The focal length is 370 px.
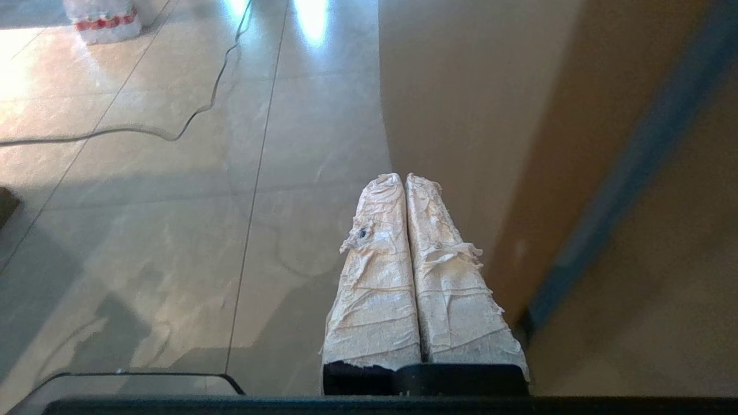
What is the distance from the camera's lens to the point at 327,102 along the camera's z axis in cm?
133.0

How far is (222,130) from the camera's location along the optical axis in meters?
1.247

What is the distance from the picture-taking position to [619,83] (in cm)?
19.1

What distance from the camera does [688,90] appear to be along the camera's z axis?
0.627 feet

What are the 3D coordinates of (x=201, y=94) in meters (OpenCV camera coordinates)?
(-0.634, -0.424, 1.395)

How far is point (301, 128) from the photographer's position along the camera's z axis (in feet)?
4.054

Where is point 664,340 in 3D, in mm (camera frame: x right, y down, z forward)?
(165, 75, 204)

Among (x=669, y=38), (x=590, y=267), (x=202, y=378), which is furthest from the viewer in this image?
(x=202, y=378)

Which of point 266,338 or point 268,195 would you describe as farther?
point 268,195

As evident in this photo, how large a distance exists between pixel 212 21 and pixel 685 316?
2117 mm

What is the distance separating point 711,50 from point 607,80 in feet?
0.156

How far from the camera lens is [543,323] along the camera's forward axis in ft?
1.162

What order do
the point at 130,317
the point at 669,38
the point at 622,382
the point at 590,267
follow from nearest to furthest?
the point at 669,38 < the point at 622,382 < the point at 590,267 < the point at 130,317

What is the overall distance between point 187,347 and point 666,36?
0.876 m

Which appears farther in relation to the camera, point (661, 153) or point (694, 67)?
point (661, 153)

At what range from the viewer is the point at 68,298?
2.800 ft

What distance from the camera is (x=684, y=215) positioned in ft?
0.632

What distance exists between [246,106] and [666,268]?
4.406ft

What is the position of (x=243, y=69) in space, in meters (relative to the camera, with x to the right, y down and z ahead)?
(-0.515, -0.561, 1.506)

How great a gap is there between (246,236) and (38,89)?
1250mm

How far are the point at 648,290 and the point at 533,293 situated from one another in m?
0.152

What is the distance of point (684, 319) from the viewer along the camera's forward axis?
0.191m

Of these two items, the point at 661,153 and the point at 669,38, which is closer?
the point at 669,38
